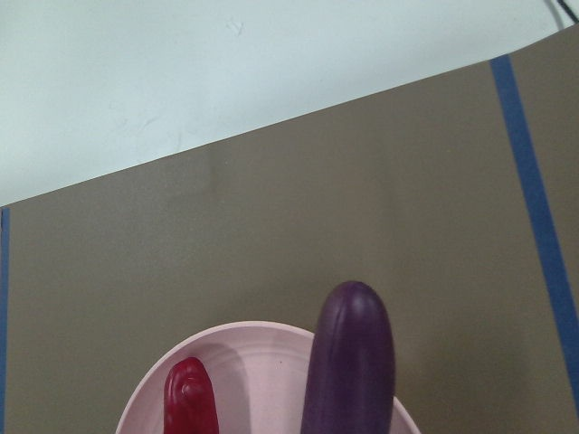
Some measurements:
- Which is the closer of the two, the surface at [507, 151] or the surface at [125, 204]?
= surface at [507, 151]
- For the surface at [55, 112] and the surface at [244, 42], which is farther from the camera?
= surface at [55, 112]
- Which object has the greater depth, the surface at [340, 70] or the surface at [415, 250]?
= surface at [340, 70]
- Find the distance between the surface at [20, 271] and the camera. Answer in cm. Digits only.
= 35.8
